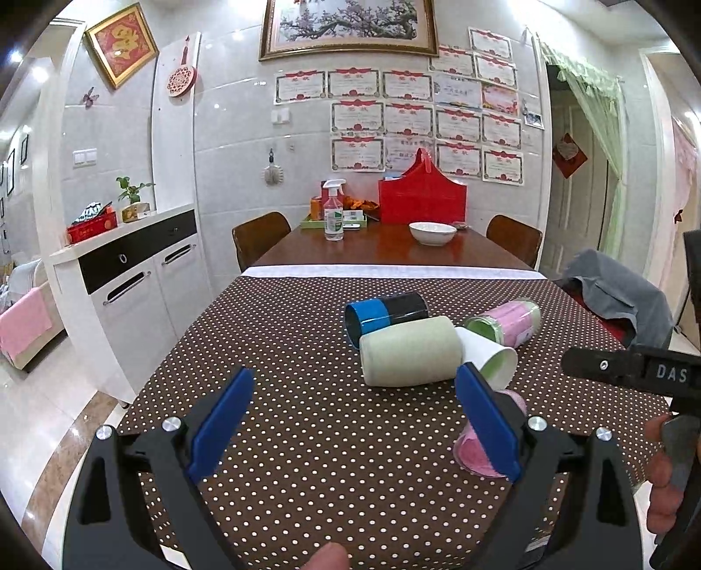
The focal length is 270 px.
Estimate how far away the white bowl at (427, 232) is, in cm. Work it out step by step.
Real size ≈ 14.6 cm
Opposite edges: (410, 231), (453, 236)
Apparent size = √((453 − 410)² + (236 − 231)²) = 43 px
Depth = focal length × real size ÷ apparent size = 270 × 14.6 ÷ 43 = 91.7 cm
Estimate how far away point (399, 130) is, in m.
1.197
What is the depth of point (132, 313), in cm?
89.7
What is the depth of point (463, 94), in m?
1.074
